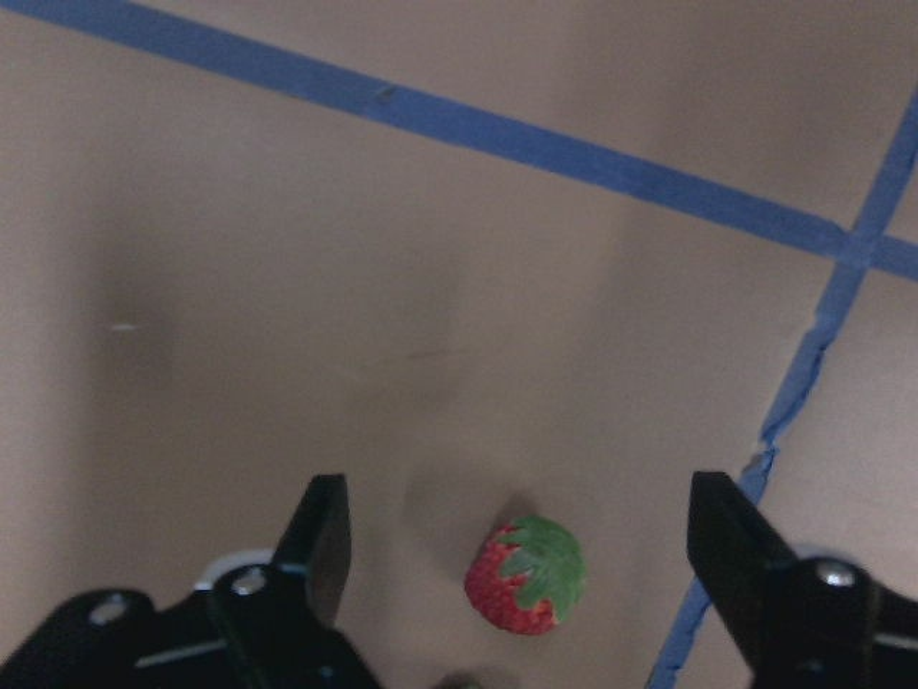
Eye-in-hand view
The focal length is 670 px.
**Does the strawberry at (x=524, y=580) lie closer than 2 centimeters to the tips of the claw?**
Nope

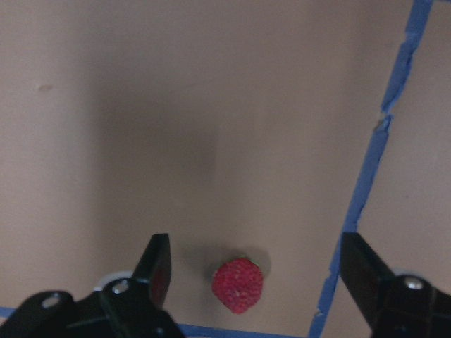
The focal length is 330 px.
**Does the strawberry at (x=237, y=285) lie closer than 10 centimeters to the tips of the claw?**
Yep

